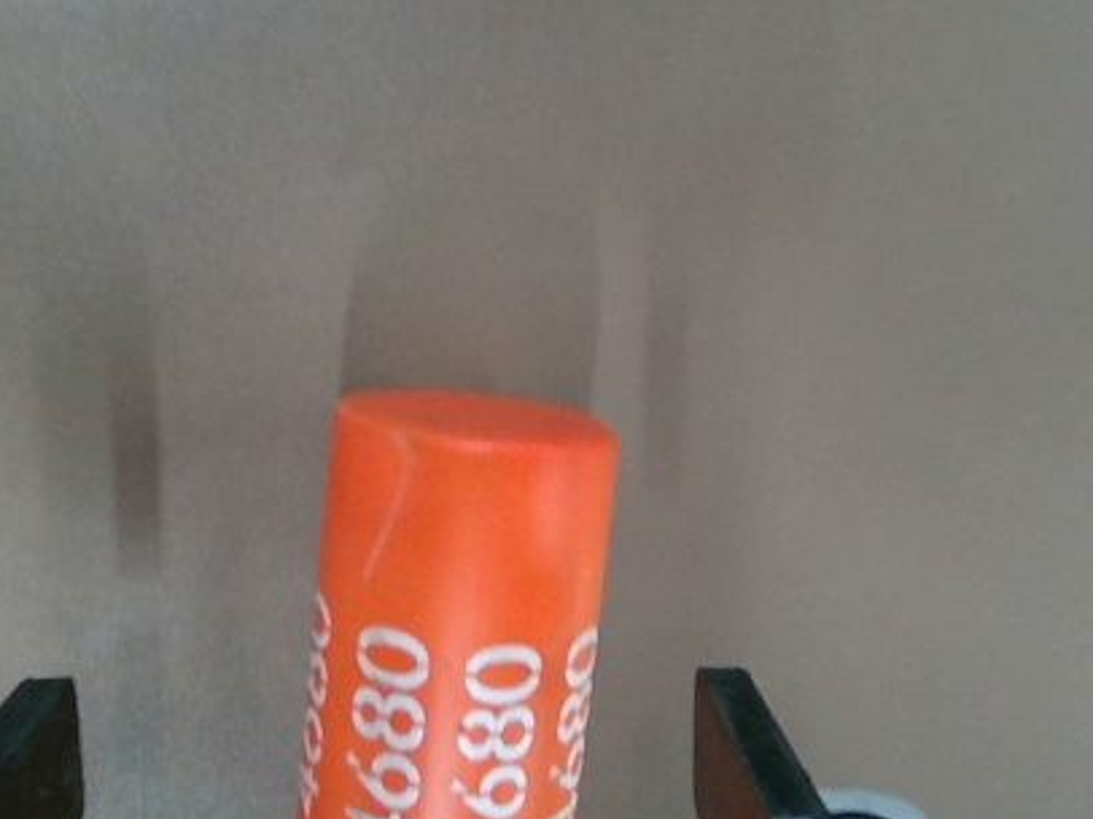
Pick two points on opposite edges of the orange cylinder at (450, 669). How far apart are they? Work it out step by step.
Physical size: about 4.3 cm
Opposite edges: (312, 655), (590, 684)
Size in pixels = sqrt((590 - 312)^2 + (684 - 655)^2) = 280 px
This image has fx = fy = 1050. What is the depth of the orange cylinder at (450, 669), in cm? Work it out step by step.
Distance from the camera = focal length * physical size / size in pixels = 1050 * 4.3 / 280 = 16.1 cm
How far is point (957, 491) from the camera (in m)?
0.208
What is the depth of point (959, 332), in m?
0.205
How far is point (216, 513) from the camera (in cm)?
18.2
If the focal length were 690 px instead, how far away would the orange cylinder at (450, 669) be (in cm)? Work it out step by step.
Distance from the camera = focal length * physical size / size in pixels = 690 * 4.3 / 280 = 10.6 cm
